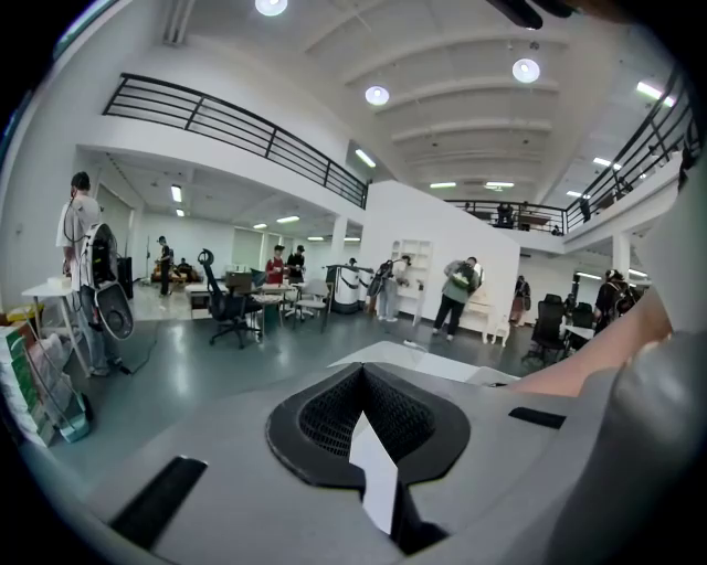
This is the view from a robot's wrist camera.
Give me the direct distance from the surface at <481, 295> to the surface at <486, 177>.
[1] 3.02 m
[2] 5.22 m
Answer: [2] 5.22 m
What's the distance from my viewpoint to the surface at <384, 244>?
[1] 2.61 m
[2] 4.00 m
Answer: [2] 4.00 m
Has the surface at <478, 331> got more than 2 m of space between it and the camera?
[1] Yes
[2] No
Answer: [1] Yes
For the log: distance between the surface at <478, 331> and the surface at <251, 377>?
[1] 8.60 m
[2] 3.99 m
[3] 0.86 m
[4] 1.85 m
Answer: [2] 3.99 m
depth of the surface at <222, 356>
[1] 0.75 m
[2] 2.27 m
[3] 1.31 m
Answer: [3] 1.31 m
